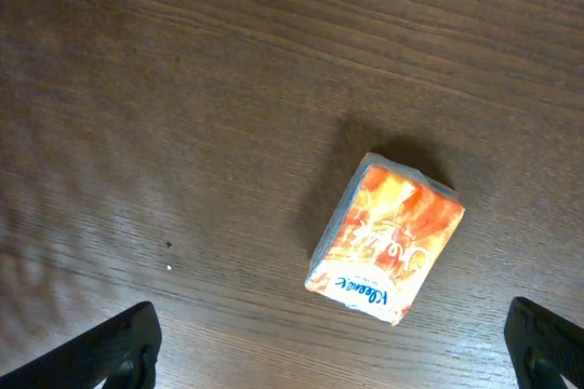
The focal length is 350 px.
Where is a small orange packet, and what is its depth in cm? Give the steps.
Pixel: (395, 220)
Opposite edges: (350, 307), (420, 172)
Size in pixels = √((420 − 350)² + (307 − 172)²) = 152 px
Actual size ≈ 7.9 cm
Depth = focal length × actual size ÷ size in pixels = 350 × 7.9 ÷ 152 = 18.2 cm
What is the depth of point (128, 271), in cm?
22.3
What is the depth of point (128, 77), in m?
0.18
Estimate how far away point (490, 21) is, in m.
0.16
